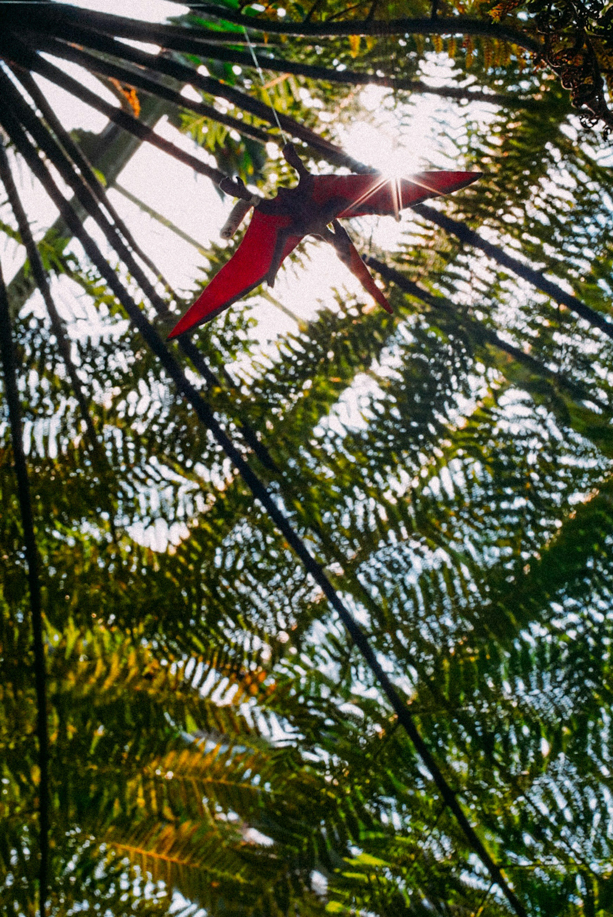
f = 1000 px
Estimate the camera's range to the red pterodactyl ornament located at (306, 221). The red pterodactyl ornament located at (306, 221) sits about 29.5 inches away.
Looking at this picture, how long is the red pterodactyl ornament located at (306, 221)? Probably 10.5 inches.
